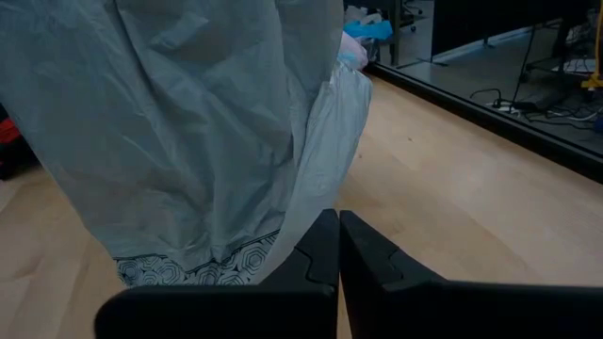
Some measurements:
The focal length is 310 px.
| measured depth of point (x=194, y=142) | 0.19 m |
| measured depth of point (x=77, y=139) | 0.17 m |
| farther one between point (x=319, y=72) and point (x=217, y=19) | point (x=319, y=72) |
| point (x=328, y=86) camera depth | 0.21 m |
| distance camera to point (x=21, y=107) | 0.16 m |
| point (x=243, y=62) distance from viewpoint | 0.18 m |
